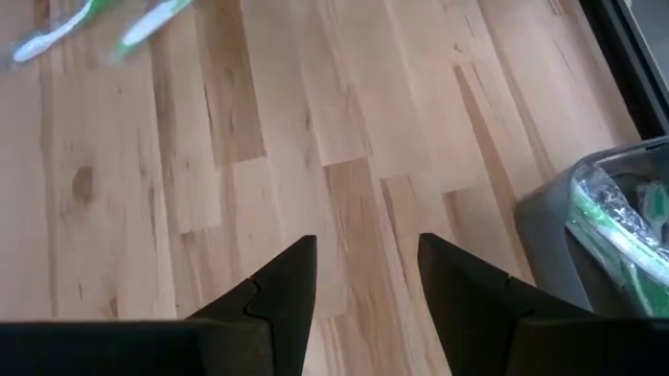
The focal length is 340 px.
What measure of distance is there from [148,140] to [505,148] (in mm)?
306

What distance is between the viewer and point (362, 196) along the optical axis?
27.9 centimetres

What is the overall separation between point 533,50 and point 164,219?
358mm

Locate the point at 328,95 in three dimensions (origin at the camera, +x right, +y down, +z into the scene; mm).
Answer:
(-12, -82, 300)

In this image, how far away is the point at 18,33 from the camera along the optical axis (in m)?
0.310

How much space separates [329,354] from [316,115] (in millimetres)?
193

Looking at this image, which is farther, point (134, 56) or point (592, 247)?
point (134, 56)

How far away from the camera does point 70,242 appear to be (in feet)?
0.878

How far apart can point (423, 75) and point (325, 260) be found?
185 millimetres

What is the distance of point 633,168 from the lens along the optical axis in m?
0.273

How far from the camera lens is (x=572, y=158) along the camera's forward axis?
288 millimetres

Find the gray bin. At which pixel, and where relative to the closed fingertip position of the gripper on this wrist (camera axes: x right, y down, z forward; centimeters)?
[585,219], offset (15.5, 0.3, 11.9)

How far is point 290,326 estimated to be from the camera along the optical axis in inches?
2.76

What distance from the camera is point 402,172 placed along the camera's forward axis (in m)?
0.284

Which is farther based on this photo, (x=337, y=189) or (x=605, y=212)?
(x=337, y=189)

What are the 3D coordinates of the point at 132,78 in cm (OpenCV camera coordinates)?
(-18.9, -9.8, 30.1)

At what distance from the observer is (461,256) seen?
0.087 m
